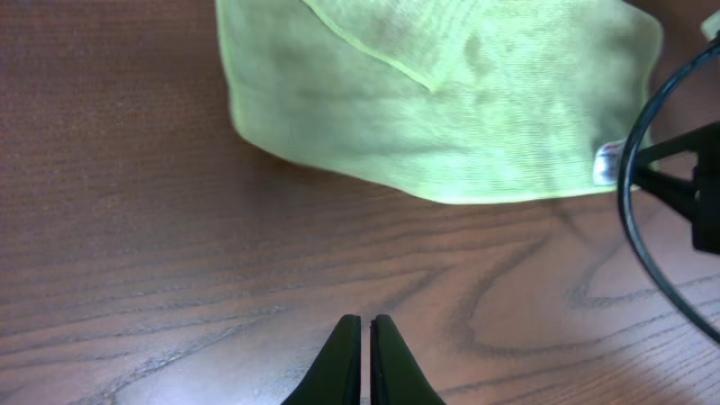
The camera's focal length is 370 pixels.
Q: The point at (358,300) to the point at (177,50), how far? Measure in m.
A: roughly 0.170 metres
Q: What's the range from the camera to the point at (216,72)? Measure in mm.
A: It's roughly 200 millimetres from the lens.
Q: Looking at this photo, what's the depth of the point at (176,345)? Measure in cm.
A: 18.0 centimetres or so.
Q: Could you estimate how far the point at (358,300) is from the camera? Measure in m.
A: 0.208 metres.
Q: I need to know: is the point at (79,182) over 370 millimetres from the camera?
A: nope
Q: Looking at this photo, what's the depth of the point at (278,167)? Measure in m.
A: Close to 0.204 metres.
